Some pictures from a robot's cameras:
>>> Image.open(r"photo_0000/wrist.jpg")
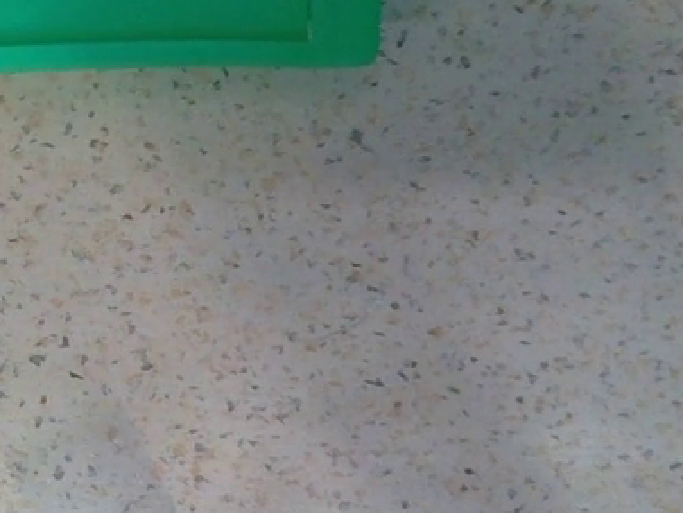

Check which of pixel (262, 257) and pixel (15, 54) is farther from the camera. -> pixel (262, 257)
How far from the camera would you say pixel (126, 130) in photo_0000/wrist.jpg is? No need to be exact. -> approximately 8 inches
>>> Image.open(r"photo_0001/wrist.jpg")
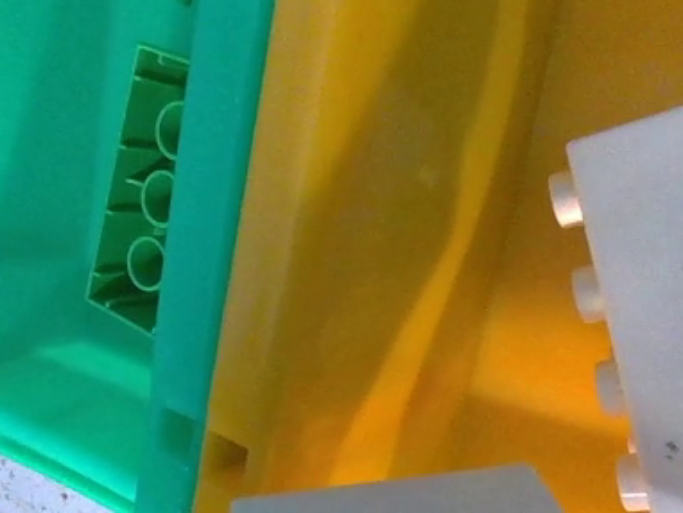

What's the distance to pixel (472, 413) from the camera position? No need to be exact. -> approximately 6 inches
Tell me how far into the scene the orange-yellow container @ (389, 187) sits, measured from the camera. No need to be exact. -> approximately 4 inches
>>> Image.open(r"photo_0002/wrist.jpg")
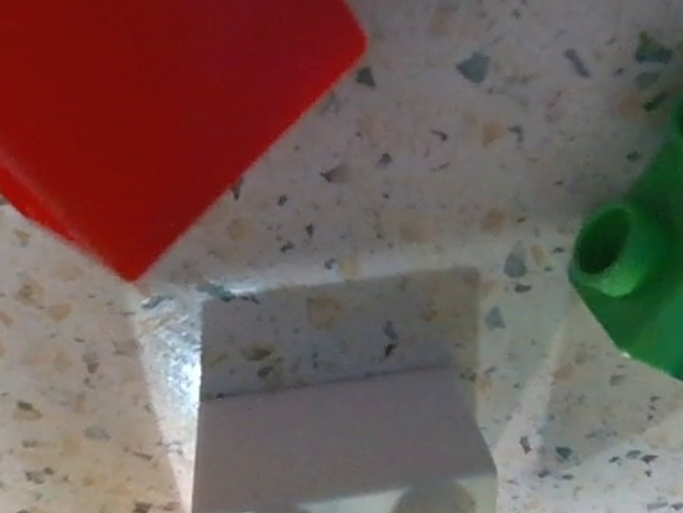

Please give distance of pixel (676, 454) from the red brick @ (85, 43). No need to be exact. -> approximately 4 inches
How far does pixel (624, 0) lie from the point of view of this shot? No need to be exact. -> approximately 3 inches
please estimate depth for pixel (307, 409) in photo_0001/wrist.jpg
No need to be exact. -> approximately 4 inches
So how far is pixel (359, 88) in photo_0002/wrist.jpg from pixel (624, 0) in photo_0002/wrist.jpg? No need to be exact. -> approximately 1 inch
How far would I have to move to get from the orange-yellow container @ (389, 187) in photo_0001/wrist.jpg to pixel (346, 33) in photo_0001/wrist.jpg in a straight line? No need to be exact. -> approximately 1 inch
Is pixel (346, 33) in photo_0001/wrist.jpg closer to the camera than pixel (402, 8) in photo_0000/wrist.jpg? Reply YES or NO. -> YES
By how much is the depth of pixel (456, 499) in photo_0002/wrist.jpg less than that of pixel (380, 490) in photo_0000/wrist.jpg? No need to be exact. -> 5 inches
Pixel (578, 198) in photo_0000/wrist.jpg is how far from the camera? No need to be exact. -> approximately 8 inches
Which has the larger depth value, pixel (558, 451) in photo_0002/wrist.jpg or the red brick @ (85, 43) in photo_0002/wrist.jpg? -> pixel (558, 451) in photo_0002/wrist.jpg
